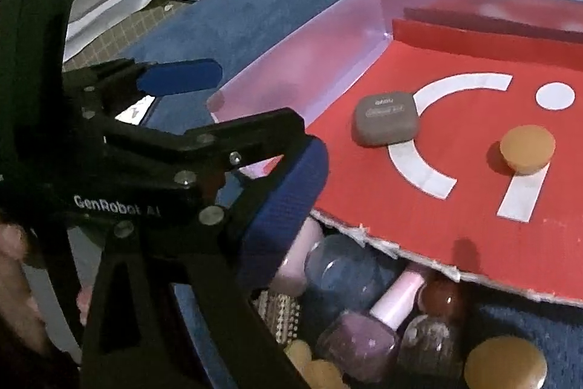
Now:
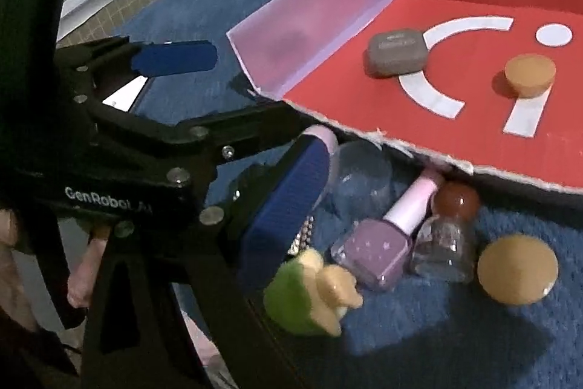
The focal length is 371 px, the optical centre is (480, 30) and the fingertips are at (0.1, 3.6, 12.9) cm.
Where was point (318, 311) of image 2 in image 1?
out of view
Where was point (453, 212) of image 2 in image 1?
[441, 311]
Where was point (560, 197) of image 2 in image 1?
[552, 304]
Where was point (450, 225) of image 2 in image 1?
[437, 326]
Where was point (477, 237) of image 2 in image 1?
[465, 336]
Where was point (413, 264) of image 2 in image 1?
[399, 363]
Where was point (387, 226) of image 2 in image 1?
[373, 322]
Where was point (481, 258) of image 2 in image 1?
[468, 358]
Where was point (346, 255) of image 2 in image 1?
[332, 349]
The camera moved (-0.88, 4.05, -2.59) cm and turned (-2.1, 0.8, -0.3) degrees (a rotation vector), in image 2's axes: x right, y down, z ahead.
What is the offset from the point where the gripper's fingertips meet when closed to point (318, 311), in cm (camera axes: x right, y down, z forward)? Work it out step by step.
In image 1: out of view, so can't triangulate
Depth ≈ 11.7 cm
Right of the camera ≈ -7.2 cm
Down from the camera ≈ 12.4 cm
Offset = (right, down, depth) − fingertips = (-7.2, 12.4, 11.7) − (0.1, 3.6, 12.9) = (-7.3, 8.8, -1.2) cm
Is that point where the fingertips would close? no
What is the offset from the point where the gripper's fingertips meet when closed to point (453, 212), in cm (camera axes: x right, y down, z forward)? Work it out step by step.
In image 1: (441, 311)
Lens distortion: too large to triangulate
Depth ≈ 17.2 cm
Right of the camera ≈ -1.3 cm
Down from the camera ≈ 9.2 cm
Offset = (right, down, depth) − fingertips = (-1.3, 9.2, 17.2) − (0.1, 3.6, 12.9) = (-1.4, 5.6, 4.3) cm
Is that point where the fingertips would close? no
